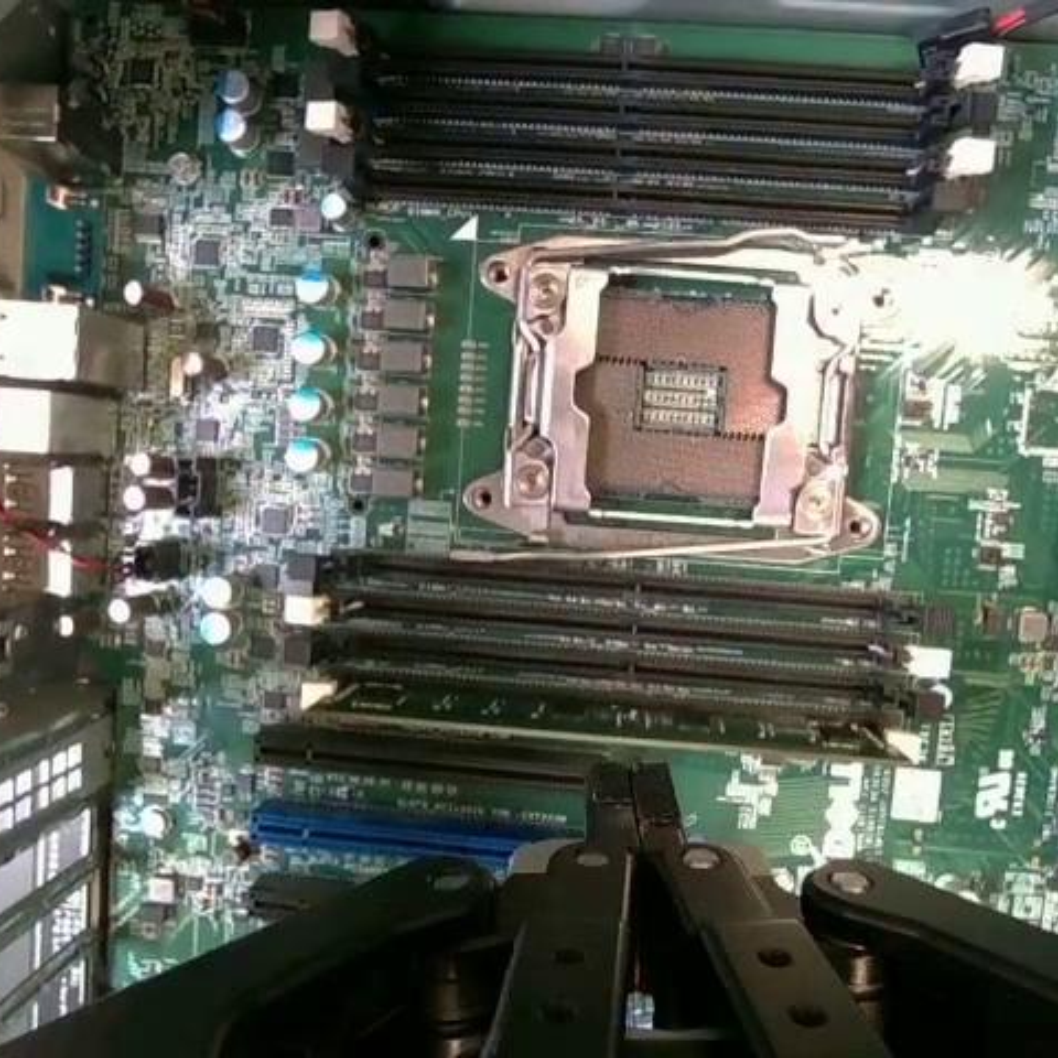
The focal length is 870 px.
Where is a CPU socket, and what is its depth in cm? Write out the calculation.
Location: (677, 397)
Edges: (512, 393), (854, 393)
Apparent size = 854 - 512 = 342 px
Physical size: about 8.2 cm
Depth = focal length * physical size / apparent size = 870 * 8.2 / 342 = 20.9 cm
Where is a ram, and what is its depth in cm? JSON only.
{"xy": [611, 728], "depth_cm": 21.1}
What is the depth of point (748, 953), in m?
0.084
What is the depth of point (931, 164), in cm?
19.6
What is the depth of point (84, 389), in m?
0.209
